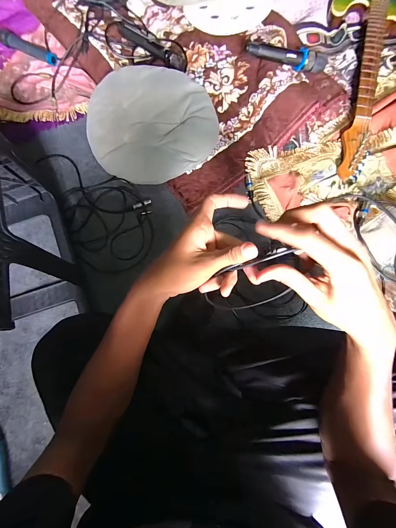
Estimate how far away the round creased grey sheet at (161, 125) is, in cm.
67.6
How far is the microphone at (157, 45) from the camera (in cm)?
75.0
